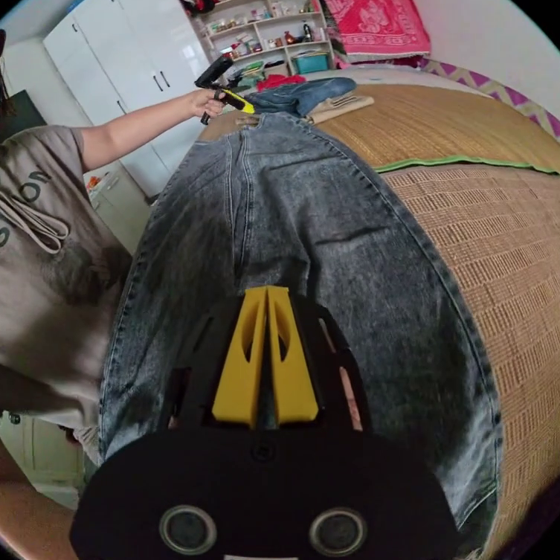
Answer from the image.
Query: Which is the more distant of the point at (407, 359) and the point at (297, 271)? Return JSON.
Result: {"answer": "point at (297, 271)"}
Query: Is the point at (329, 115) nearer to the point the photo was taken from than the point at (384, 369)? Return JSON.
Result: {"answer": false}
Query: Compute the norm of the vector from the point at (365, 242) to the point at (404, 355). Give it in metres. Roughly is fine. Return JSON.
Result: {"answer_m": 0.18}
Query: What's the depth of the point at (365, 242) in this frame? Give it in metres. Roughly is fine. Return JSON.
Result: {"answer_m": 0.32}
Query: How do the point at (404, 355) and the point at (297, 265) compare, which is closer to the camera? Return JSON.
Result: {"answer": "point at (404, 355)"}
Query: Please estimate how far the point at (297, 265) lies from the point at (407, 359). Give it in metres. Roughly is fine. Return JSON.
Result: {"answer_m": 0.20}
